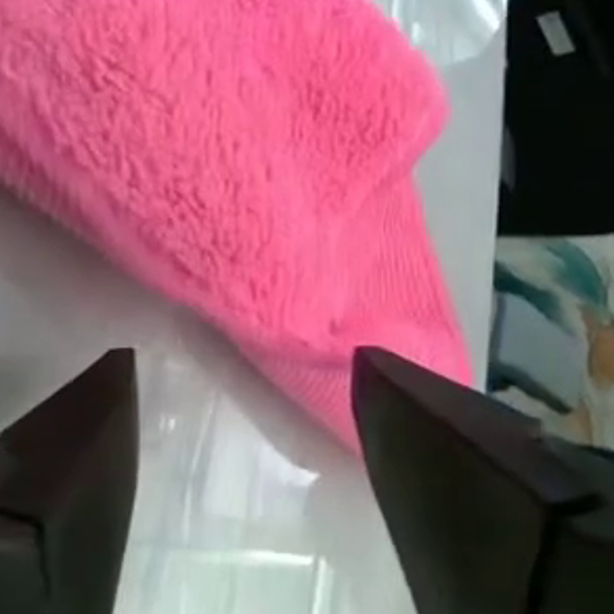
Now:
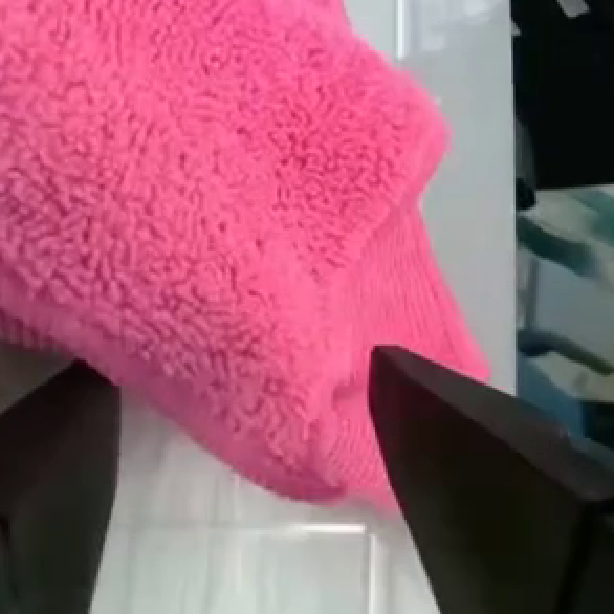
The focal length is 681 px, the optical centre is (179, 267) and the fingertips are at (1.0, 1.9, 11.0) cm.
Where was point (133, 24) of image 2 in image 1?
out of view
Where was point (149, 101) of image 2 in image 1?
[186, 17]
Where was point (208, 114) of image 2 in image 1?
[237, 44]
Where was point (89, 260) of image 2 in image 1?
[109, 136]
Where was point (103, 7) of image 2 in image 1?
out of view
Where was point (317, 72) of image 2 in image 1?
[338, 29]
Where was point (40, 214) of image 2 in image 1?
[76, 84]
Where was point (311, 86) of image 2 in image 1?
[331, 41]
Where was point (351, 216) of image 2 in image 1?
[355, 167]
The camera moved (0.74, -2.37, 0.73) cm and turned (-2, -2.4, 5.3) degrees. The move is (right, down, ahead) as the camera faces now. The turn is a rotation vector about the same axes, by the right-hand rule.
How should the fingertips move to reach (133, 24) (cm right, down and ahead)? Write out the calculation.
Same point in image 1: out of view, so can't triangulate
Depth ≈ 11.0 cm
Right of the camera = (x − centre x) × depth ÷ focal length = (133 − 179) × 11.0 ÷ 681 = -0.7 cm
Down from the camera = (y − centre y) × depth ÷ focal length = (24 − 267) × 11.0 ÷ 681 = -3.9 cm
Offset = (right, down, depth) − fingertips = (-0.7, -3.9, 11.0) − (1.0, 1.9, 11.0) = (-1.7, -5.8, 0.0) cm
If I closed now, would that point be between the fingertips? no
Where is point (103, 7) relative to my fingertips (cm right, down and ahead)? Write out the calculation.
Same point in image 1: out of view, so can't triangulate
Depth ≈ 10.6 cm
Right of the camera = (x − centre x) × depth ÷ focal length = (103 − 179) × 10.6 ÷ 681 = -1.2 cm
Down from the camera = (y − centre y) × depth ÷ focal length = (7 − 267) × 10.6 ÷ 681 = -4.0 cm
Offset = (right, down, depth) − fingertips = (-1.2, -4.0, 10.6) − (1.0, 1.9, 11.0) = (-2.2, -5.9, -0.4) cm
If I closed now, would that point be between the fingertips? no
